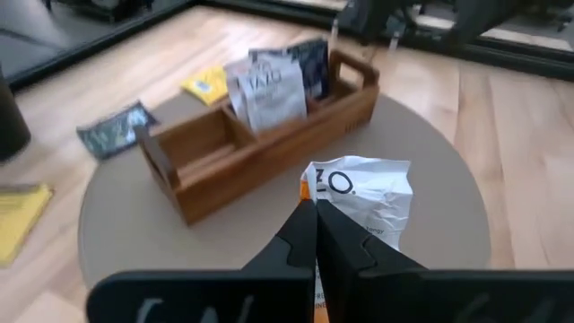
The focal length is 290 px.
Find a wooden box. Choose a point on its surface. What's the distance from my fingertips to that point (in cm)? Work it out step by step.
Where the fingertips would meet: pixel (316, 215), depth ≈ 11.0 cm
Wooden box: pixel (195, 157), depth ≈ 28.8 cm
Ahead = object depth - fingertip depth = 28.8 - 11.0 = 17.8 cm
Right of the fingertips ≈ -10.3 cm
Down from the fingertips ≈ -2.6 cm
Total distance = √(ahead² + right² + down²) = √(17.8² + (-10.3)² + (-2.6)²) = 20.7 cm
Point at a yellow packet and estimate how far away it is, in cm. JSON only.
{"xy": [206, 84], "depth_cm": 38.6}
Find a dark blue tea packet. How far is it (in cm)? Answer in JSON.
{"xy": [108, 137], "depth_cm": 31.0}
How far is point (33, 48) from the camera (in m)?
2.22
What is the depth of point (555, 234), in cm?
25.5
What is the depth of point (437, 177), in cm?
29.6
